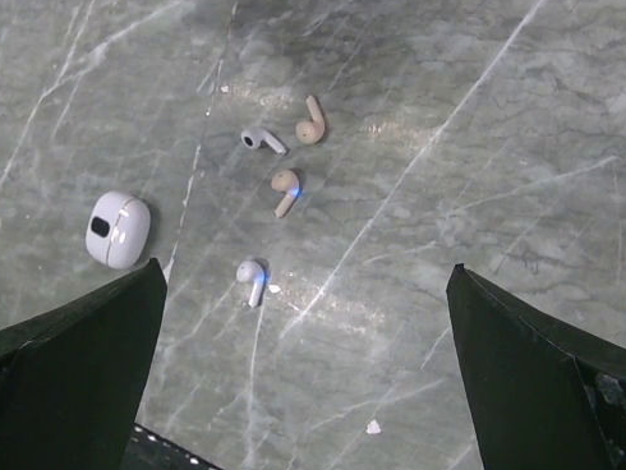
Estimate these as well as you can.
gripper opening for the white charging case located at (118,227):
4.2 centimeters
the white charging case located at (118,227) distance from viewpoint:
35.2 centimeters
